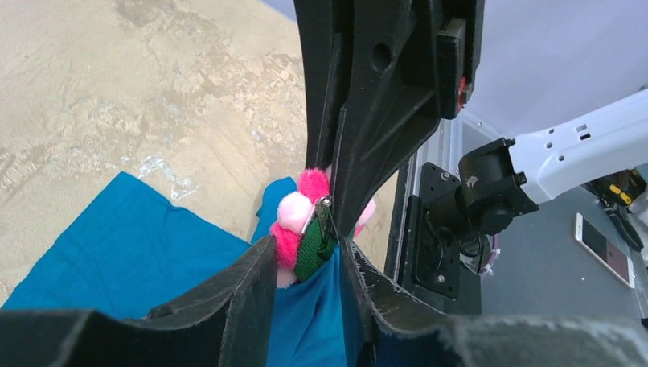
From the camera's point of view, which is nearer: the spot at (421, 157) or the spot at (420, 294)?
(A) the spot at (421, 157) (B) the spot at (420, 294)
(B) the spot at (420, 294)
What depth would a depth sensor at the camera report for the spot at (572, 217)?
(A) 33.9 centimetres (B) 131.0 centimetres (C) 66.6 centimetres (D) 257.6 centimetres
(C) 66.6 centimetres
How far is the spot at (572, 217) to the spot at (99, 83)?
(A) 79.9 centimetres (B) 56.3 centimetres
(A) 79.9 centimetres
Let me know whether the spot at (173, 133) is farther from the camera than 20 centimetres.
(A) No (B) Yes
(B) Yes
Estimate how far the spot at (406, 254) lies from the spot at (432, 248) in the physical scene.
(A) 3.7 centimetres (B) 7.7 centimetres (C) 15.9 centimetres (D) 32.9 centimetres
(A) 3.7 centimetres
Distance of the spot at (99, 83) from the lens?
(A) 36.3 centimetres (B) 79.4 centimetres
(A) 36.3 centimetres
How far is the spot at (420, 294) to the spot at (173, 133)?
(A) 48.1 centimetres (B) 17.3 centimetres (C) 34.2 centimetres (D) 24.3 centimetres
(C) 34.2 centimetres
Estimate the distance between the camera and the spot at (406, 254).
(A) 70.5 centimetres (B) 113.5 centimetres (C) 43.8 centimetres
(C) 43.8 centimetres
